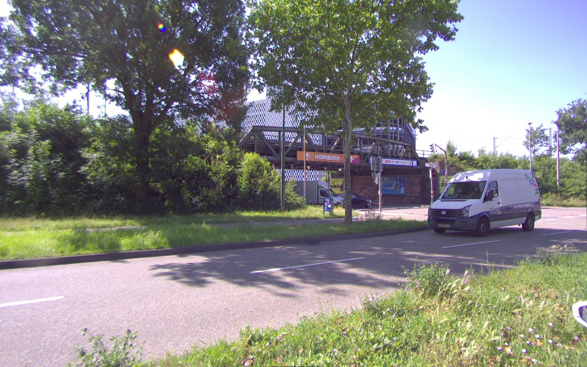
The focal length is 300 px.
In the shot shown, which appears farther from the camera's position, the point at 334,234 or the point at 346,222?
the point at 346,222

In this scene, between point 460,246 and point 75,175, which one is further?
point 75,175

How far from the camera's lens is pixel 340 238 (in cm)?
1073

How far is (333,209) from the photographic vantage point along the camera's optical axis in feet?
71.4

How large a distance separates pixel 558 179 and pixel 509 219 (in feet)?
133

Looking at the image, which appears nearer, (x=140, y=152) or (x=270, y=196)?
(x=140, y=152)

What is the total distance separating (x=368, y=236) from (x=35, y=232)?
35.4ft

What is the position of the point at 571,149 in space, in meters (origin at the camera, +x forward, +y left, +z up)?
(57.92, -53.00, 6.68)

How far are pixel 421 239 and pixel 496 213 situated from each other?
4.17 m

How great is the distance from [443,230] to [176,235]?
1050cm

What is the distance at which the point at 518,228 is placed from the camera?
1288cm

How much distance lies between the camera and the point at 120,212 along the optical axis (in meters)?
18.1

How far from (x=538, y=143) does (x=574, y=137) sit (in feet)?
45.4

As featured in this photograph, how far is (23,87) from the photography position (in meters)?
14.4

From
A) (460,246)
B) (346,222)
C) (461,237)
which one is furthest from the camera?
(346,222)

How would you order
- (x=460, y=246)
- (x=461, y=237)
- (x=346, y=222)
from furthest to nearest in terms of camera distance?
(x=346, y=222) → (x=461, y=237) → (x=460, y=246)

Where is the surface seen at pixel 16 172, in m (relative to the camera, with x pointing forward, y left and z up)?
(16.51, 15.31, 0.67)

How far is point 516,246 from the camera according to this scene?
843 cm

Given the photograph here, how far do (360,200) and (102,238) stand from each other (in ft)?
91.8

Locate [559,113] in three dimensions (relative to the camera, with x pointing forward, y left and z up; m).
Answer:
(56.08, -49.19, 12.83)

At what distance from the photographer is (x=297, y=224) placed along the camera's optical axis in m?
14.1

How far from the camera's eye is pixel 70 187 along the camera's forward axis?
18.5m

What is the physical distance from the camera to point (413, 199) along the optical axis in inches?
1738
